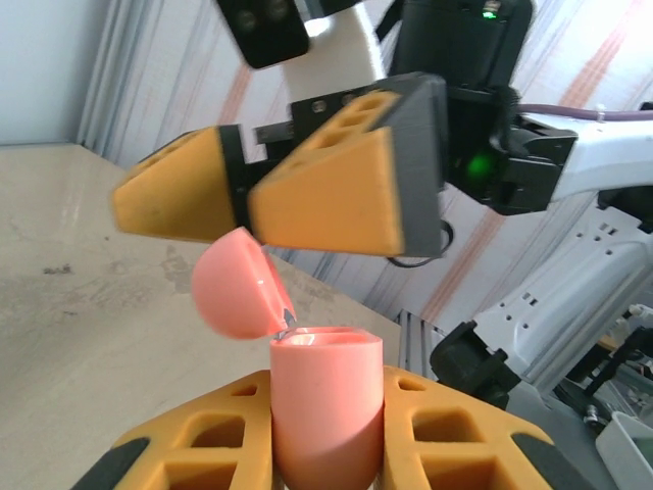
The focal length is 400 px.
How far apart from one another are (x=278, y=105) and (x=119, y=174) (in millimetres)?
321

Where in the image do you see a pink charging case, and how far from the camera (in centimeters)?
(327, 403), 6.5 centimeters

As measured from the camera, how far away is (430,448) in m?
0.060

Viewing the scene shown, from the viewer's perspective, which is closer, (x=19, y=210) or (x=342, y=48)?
(x=342, y=48)

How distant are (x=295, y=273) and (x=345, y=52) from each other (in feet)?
1.848

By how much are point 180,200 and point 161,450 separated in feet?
0.418

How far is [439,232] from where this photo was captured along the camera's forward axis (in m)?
0.132

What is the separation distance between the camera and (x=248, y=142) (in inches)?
30.34

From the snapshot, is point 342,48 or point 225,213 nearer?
point 342,48

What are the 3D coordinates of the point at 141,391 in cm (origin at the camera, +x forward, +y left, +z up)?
(36.7, 16.9, -13.8)

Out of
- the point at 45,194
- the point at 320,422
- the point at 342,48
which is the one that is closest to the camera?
the point at 320,422

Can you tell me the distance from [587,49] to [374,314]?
0.544 metres

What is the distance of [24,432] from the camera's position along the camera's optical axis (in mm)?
294

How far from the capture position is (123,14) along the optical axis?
72.8 centimetres

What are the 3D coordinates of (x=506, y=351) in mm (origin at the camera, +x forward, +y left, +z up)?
(413, -192, -114)

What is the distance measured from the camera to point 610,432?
0.613 metres

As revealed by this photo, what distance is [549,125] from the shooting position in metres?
0.294

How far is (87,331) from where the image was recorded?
399mm
